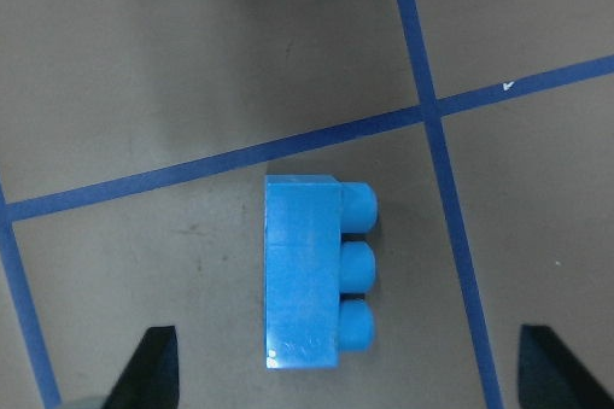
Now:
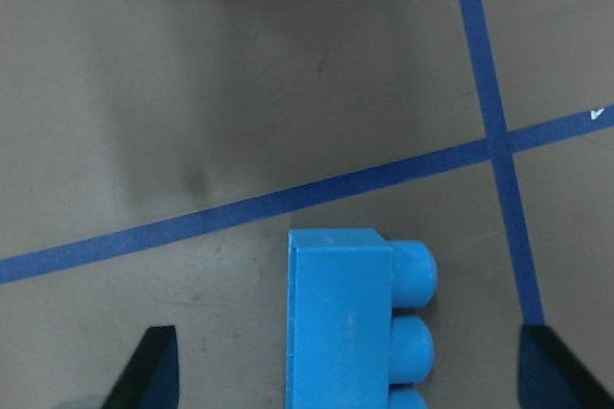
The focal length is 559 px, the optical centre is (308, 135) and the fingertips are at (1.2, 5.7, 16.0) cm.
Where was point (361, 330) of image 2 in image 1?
[317, 247]
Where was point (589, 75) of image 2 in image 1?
[501, 55]
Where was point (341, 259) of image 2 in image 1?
[301, 192]
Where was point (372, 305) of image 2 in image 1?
[325, 228]
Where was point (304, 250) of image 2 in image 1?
[273, 184]
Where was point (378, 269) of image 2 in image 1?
[329, 200]
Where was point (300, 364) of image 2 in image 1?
[271, 274]
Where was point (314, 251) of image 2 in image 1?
[280, 185]
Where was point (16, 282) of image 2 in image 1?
[54, 214]
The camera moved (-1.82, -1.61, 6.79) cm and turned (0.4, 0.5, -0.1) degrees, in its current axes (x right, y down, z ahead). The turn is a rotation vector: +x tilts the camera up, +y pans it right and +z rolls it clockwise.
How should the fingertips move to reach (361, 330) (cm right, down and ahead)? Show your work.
Match in image 1: (317, 247)
Lens distortion: small
Without the rotation = (317, 247) rotated by (-0.4, -0.5, 0.1) degrees = (312, 251)
Shift in y = 251 - 330 = -79 px
Pixels from centre = 251 - 135 = 116 px
Depth = (focal length * move down - pixels from centre * move ahead) / shift = (559 * (-1.61) - 116 * 6.79) / (-79) = (-899.99 - 787.64) / (-79) = -1687.63 / (-79) = 21.4 cm
Right of the camera = (x - centre x) * depth / focal length = (361 - 308) * 21.4 / 559 = 2.0 cm
Down from the camera = (y - centre y) * depth / focal length = (330 - 135) * 21.4 / 559 = 7.5 cm
From the fingertips = (right, down, depth) - fingertips = (2.0, 7.5, 21.4) - (1.2, 5.7, 16.0) = (0.8, 1.8, 5.4) cm
Between the fingers? no
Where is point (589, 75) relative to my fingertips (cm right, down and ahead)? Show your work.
Match in image 1: (501, 55)
Lens distortion: small
Without the rotation = (501, 55) rotated by (-0.4, -0.5, 0.1) degrees = (496, 60)
Shift in x = 496 - 589 = -93 px
Pixels from centre = 496 - 308 = 188 px
Depth = (focal length * move right - pixels from centre * move ahead) / shift = (559 * (-1.82) - 188 * 6.79) / (-93) = (-1017.38 - 1276.52) / (-93) = -2293.9 / (-93) = 24.7 cm
Right of the camera = (x - centre x) * depth / focal length = (589 - 308) * 24.7 / 559 = 12.4 cm
Down from the camera = (y - centre y) * depth / focal length = (75 - 135) * 24.7 / 559 = -2.7 cm
From the fingertips = (right, down, depth) - fingertips = (12.4, -2.7, 24.7) - (1.2, 5.7, 16.0) = (11.2, -8.4, 8.7) cm
Between the fingers? no
